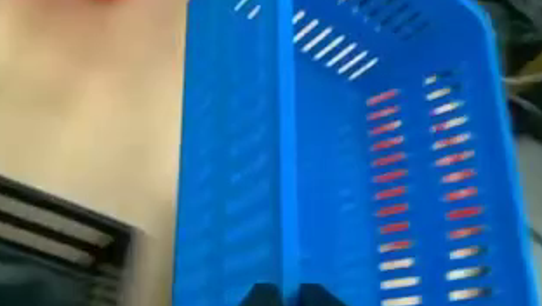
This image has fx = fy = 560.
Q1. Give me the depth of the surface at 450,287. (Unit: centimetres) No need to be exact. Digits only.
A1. 19

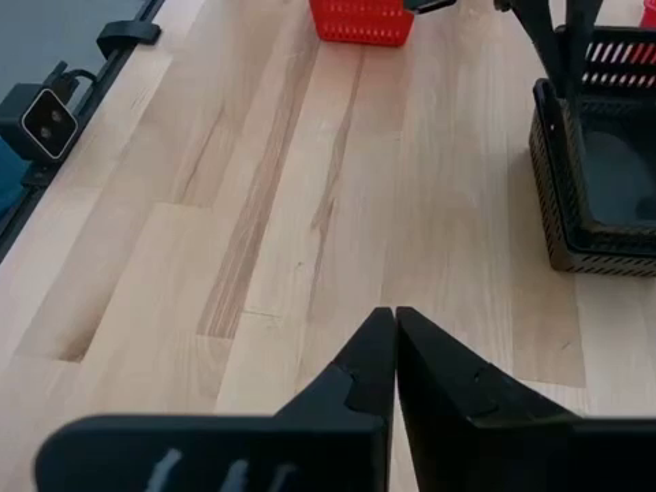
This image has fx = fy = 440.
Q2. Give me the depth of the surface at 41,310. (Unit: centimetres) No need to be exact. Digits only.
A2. 31

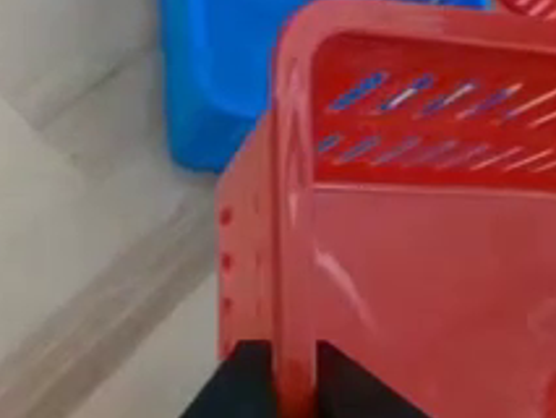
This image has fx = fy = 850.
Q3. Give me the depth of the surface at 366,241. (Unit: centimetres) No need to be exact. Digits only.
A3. 17

